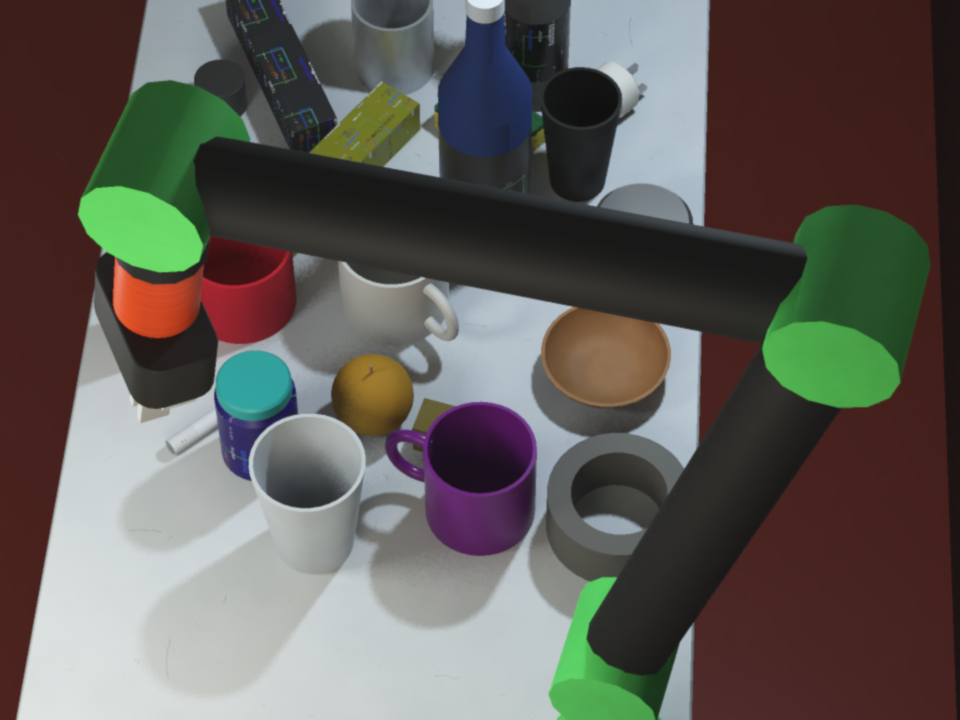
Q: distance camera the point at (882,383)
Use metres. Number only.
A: 1.52
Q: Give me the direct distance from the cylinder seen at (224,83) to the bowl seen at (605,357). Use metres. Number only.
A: 0.43
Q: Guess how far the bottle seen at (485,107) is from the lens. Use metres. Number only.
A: 2.20
